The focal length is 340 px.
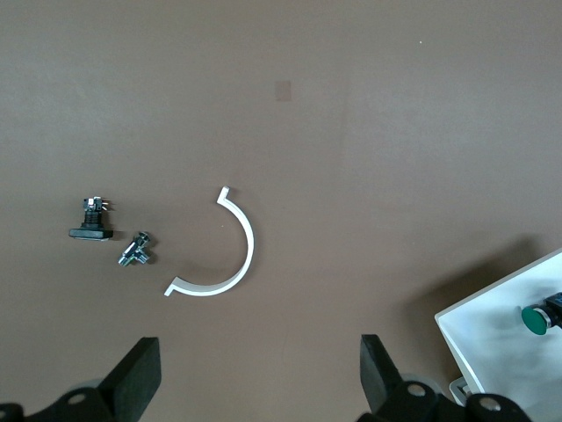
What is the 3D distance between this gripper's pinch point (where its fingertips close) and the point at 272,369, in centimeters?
46.8

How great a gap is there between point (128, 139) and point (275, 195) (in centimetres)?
23.9

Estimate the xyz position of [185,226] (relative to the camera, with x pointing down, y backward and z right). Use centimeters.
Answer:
(1.8, -53.9, -15.5)

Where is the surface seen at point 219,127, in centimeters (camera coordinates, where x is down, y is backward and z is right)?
(-13.3, -51.7, -9.7)

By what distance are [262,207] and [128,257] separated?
0.222 metres

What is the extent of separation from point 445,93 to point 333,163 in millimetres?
203

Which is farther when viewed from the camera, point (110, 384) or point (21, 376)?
point (21, 376)

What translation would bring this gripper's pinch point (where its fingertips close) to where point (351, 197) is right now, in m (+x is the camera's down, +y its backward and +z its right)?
(-0.090, -0.377, 0.118)

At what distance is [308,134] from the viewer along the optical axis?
523 mm

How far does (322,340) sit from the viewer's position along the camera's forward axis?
57.9 centimetres

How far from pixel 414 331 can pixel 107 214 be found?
1.775 ft

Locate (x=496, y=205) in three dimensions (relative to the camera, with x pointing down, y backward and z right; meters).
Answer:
(-0.016, -0.551, 0.347)

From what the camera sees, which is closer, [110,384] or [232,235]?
[110,384]

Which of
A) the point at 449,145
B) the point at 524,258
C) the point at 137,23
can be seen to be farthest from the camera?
the point at 524,258

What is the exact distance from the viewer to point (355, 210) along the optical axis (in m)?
0.545

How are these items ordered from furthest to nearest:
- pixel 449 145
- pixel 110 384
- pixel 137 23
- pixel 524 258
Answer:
1. pixel 524 258
2. pixel 449 145
3. pixel 137 23
4. pixel 110 384

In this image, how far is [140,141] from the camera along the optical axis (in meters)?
0.516

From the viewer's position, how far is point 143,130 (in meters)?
0.513

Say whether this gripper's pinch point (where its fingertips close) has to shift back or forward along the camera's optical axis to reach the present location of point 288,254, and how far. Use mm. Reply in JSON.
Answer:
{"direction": "forward", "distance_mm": 388}

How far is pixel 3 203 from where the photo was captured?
0.523 metres

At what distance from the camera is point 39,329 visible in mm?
559

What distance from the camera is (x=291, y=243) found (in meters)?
0.550

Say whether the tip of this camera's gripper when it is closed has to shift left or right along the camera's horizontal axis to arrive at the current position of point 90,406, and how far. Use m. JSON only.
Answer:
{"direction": "left", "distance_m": 0.047}

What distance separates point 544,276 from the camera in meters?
0.524

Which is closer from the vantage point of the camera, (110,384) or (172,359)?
(110,384)

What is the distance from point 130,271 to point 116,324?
0.098 m

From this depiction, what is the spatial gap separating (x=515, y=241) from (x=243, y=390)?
0.527m
